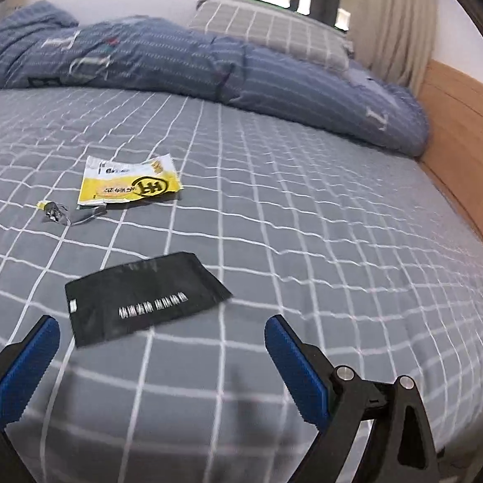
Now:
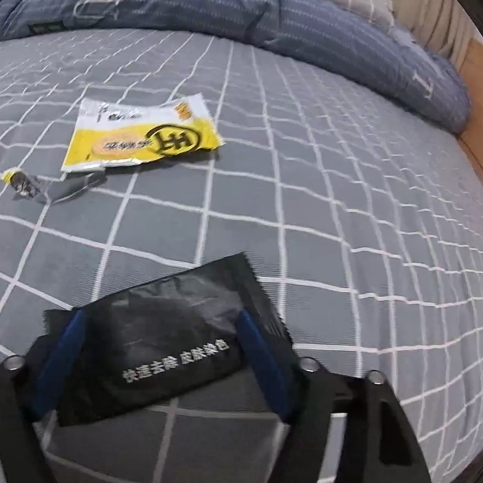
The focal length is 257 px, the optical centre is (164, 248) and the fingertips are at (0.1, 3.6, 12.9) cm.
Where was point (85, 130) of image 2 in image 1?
[90, 179]
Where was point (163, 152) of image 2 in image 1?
[143, 195]
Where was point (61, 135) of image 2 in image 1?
[72, 181]
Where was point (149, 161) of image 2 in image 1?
[134, 200]
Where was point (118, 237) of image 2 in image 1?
[115, 244]
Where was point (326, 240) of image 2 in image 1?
[255, 245]
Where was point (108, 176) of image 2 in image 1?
[107, 209]
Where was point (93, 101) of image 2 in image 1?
[94, 158]
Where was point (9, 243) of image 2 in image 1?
[41, 248]
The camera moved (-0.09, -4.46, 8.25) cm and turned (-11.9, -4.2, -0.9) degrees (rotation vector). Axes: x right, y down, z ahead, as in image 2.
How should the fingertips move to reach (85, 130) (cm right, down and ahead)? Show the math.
Same point in image 1: (90, 179)
Lens distortion: too large to triangulate
Depth ≈ 18.0 cm
Right of the camera ≈ -6.2 cm
Down from the camera ≈ -9.3 cm
From the fingertips = (right, down, depth) - fingertips = (-6.2, -9.3, 18.0) - (0.1, 3.6, 12.9) = (-6.3, -12.9, 5.1) cm
Between the fingers? no
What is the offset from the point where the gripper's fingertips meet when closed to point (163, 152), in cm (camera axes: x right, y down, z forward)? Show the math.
Same point in image 1: (143, 195)
Lens distortion: too large to triangulate
Depth ≈ 16.7 cm
Right of the camera ≈ -0.1 cm
Down from the camera ≈ -6.6 cm
From the fingertips = (right, down, depth) - fingertips = (-0.1, -6.6, 16.7) - (0.1, 3.6, 12.9) = (-0.2, -10.2, 3.8) cm
Between the fingers? no
